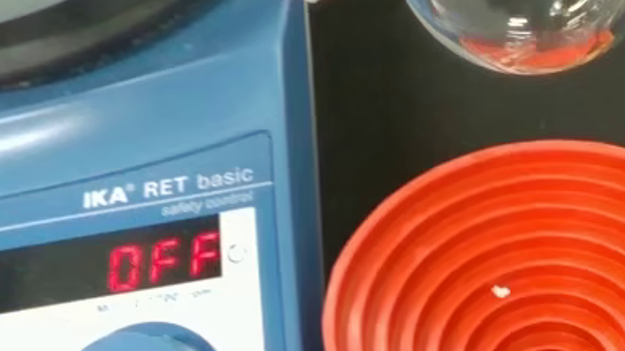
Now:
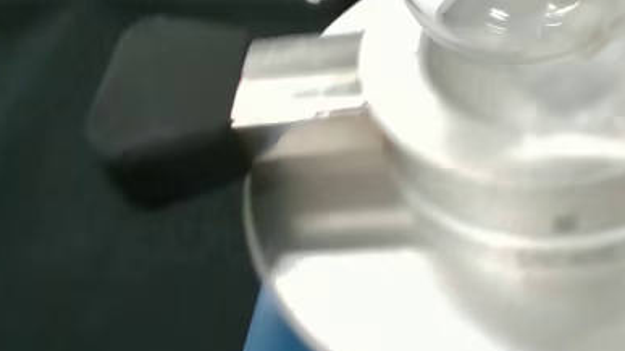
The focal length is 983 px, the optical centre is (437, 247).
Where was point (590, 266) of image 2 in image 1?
out of view
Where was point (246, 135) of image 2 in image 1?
out of view
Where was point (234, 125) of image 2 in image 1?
out of view
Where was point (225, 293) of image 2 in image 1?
out of view
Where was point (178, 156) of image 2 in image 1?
out of view
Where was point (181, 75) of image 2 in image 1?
out of view
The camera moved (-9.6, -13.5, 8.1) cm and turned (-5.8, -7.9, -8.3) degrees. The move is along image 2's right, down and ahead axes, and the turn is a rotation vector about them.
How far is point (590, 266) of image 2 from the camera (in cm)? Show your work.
Same point in image 1: out of view, so can't triangulate
Depth ≈ 18.6 cm
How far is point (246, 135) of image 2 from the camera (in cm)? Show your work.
Same point in image 1: out of view, so can't triangulate
Depth ≈ 20.0 cm
